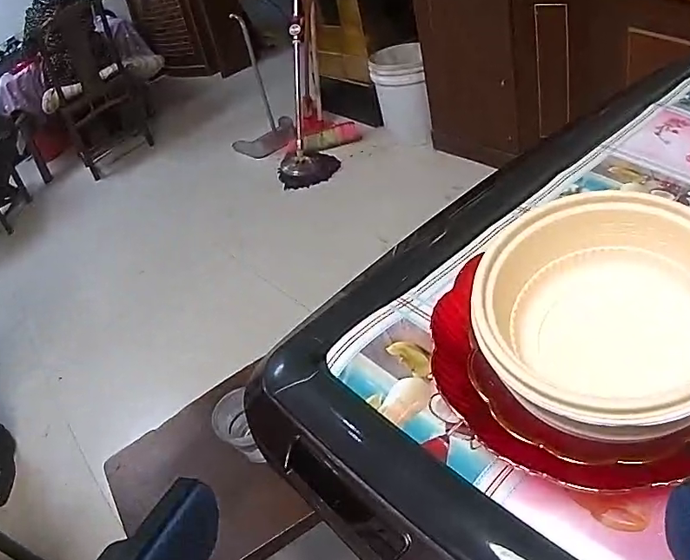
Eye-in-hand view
- The surface at (235, 102) is how far from the camera?
- 309 cm
- How far back from the lens is the surface at (99, 24)?
- 270 cm
- Which one is deeper in the image, the surface at (29, 203) or the surface at (530, 91)?
- the surface at (29, 203)
- For my depth test, please say which of the surface at (600, 469) and the surface at (417, 207) is the farther object.
- the surface at (417, 207)
- Work out how far the surface at (82, 543) is from the camera's viewpoint.
- 113 cm
